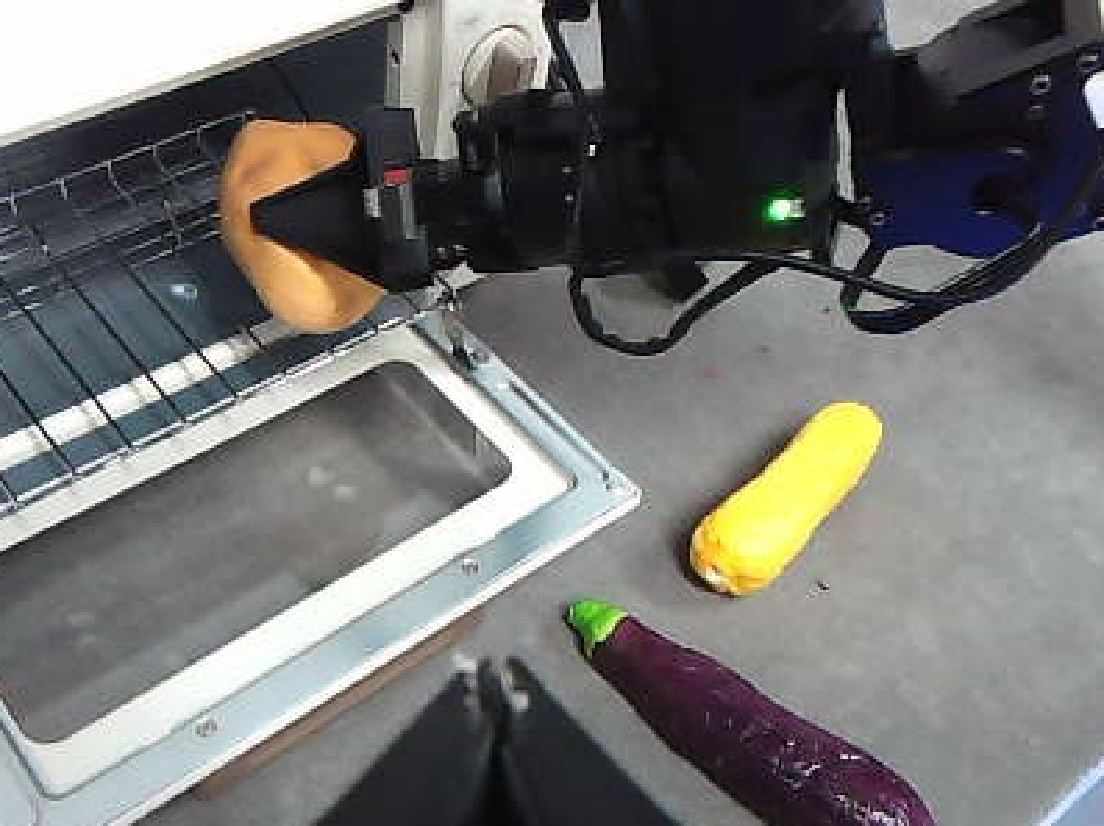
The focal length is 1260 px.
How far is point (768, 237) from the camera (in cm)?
42.5
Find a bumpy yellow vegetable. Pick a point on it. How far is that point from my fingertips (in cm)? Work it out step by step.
Where the fingertips would meet: at (503, 749), depth ≈ 12.3 cm
Bumpy yellow vegetable: at (746, 540), depth ≈ 53.5 cm
Ahead = object depth − fingertip depth = 53.5 − 12.3 = 41.2 cm
Right of the fingertips ≈ 10.6 cm
Down from the fingertips ≈ 1.0 cm
Straight-line distance = √(ahead² + right² + down²) = √(41.2² + 10.6² + 1.0²) = 42.6 cm
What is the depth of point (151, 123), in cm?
63.4
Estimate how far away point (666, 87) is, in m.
0.396
